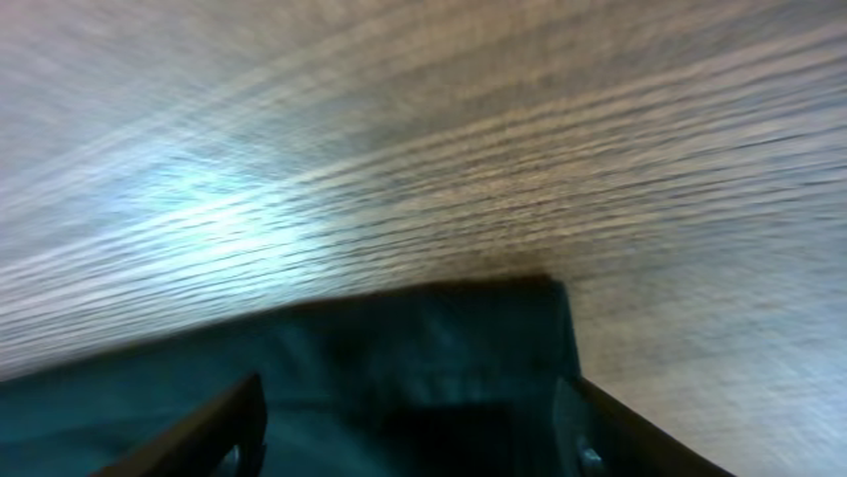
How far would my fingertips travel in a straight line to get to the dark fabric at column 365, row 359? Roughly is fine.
26 mm.
